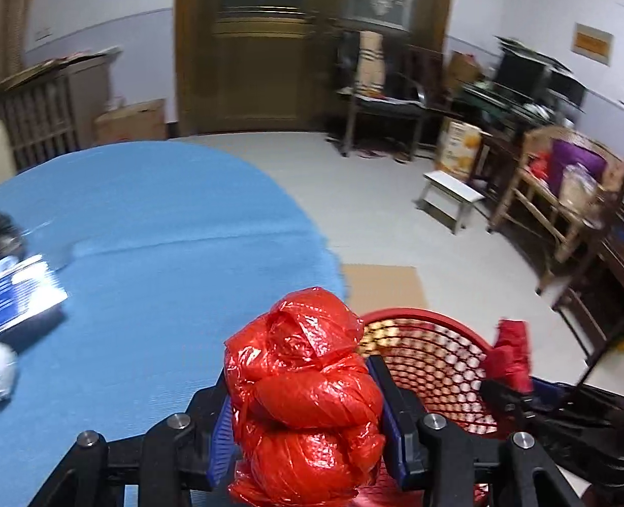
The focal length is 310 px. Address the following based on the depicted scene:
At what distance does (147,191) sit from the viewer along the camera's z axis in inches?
16.27

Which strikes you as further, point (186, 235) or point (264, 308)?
point (186, 235)

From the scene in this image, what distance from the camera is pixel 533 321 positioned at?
1.110 m

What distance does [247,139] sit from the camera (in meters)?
2.320

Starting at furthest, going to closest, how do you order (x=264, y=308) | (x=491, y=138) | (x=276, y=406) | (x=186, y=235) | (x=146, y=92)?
(x=146, y=92) > (x=491, y=138) > (x=186, y=235) > (x=264, y=308) > (x=276, y=406)

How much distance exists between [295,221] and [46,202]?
0.432 metres

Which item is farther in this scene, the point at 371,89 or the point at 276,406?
the point at 371,89

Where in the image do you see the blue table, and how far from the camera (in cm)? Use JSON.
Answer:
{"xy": [126, 265], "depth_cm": 29.0}

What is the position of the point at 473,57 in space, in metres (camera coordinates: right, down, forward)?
(1.414, -1.757, 2.077)

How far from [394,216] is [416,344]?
1325mm

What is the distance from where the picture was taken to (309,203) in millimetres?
1626

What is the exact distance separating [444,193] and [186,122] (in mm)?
2030

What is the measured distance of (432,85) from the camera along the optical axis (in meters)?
2.334

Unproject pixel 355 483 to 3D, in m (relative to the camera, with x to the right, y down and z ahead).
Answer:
(0.013, 0.065, 0.071)

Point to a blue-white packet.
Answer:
(19, 298)

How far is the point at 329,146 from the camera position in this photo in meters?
2.326

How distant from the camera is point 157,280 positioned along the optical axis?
0.279 m

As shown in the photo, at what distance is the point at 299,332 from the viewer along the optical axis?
0.307ft

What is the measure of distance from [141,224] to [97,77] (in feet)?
7.247

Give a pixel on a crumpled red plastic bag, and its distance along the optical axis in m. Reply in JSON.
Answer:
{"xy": [303, 402], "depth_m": 0.076}
